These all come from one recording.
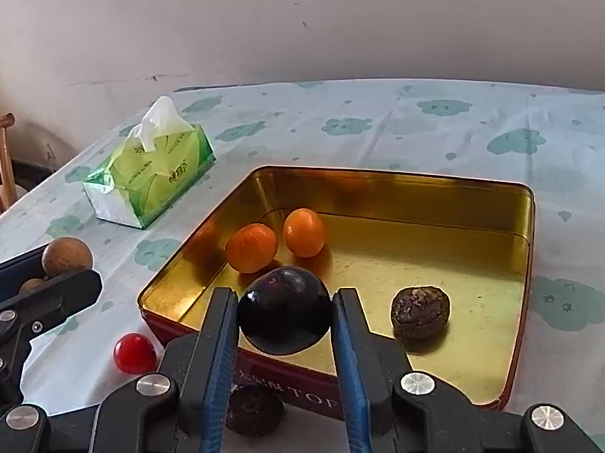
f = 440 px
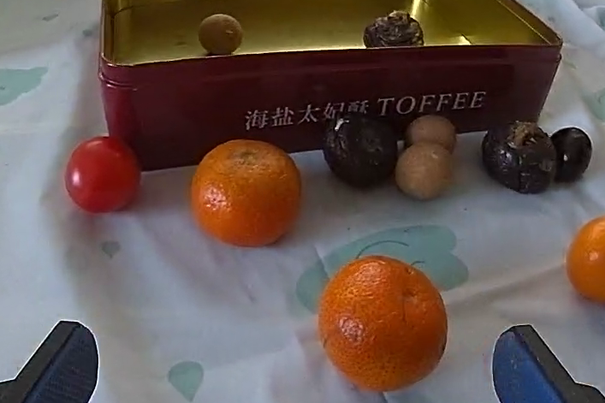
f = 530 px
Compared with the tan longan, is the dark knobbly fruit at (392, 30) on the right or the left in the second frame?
right
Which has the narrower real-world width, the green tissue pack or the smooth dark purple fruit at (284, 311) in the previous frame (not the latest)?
smooth dark purple fruit
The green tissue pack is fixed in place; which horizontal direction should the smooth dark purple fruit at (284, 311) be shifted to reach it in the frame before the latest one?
left
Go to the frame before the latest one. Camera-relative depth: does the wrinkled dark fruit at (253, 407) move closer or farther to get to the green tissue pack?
farther
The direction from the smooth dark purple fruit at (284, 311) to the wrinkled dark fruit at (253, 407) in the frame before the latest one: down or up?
down
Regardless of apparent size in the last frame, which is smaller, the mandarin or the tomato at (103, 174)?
tomato
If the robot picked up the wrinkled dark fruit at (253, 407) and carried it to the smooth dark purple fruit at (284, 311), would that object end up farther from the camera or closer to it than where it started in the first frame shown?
closer
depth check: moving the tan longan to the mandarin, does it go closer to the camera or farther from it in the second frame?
closer
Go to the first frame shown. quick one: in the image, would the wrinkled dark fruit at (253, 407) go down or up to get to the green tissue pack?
up
